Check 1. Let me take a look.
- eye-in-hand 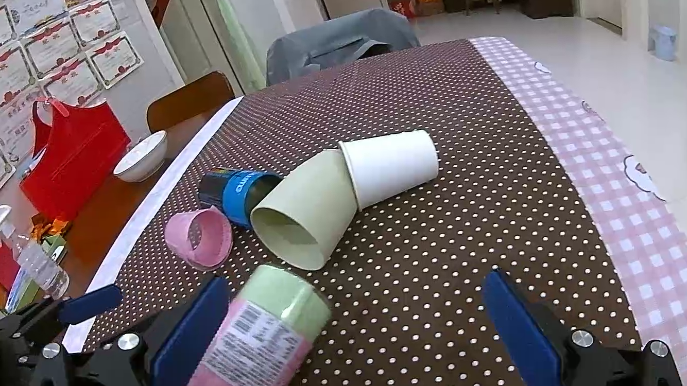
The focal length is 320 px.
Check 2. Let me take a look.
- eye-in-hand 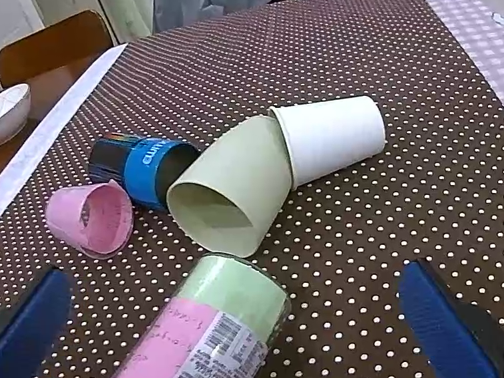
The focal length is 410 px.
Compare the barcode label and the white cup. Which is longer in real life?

the white cup

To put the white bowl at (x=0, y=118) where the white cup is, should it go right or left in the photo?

right

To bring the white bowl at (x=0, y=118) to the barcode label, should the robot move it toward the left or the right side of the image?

right

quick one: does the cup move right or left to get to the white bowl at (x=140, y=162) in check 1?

left

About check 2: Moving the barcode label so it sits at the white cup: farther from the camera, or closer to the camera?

farther

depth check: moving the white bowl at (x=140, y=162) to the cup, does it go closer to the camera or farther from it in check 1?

closer

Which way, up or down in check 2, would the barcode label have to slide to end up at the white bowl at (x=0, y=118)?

up

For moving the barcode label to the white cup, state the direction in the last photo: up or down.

up

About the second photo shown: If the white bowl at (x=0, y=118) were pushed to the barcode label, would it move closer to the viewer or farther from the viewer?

closer

